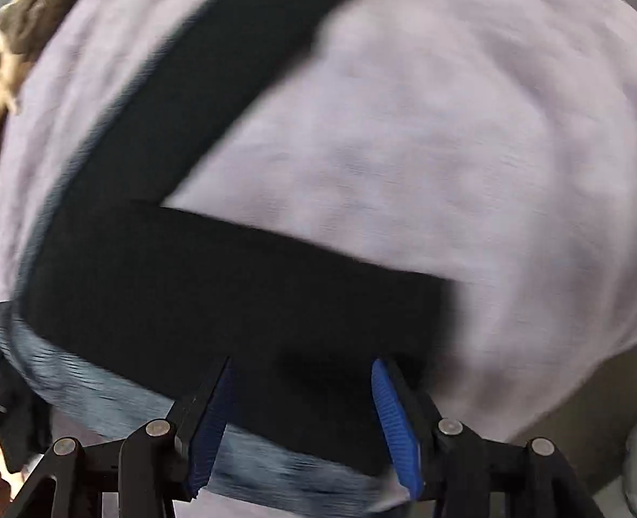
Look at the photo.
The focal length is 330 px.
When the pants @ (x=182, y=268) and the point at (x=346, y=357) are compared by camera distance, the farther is the pants @ (x=182, y=268).
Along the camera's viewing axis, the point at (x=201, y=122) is 20.1cm out.
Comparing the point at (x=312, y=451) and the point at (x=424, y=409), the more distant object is the point at (x=312, y=451).
